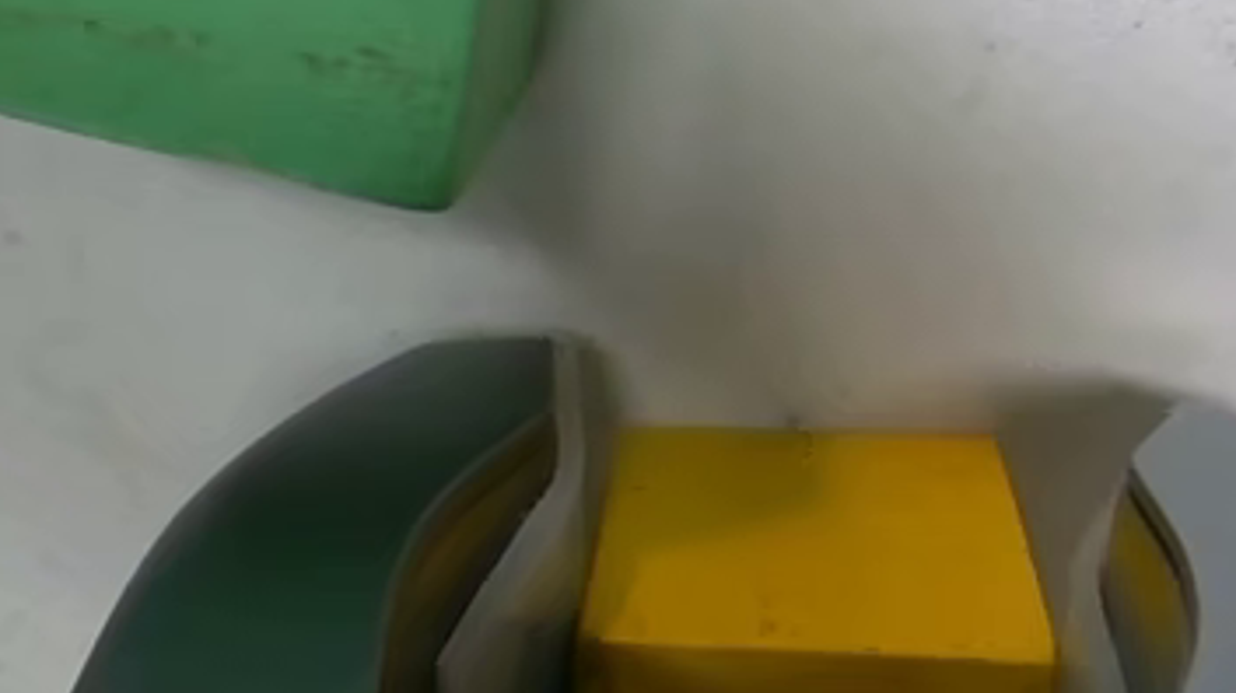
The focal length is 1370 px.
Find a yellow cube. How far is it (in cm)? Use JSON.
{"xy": [817, 656], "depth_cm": 11.2}
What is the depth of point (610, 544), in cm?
12.6
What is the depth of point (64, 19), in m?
0.092
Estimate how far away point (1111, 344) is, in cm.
13.3
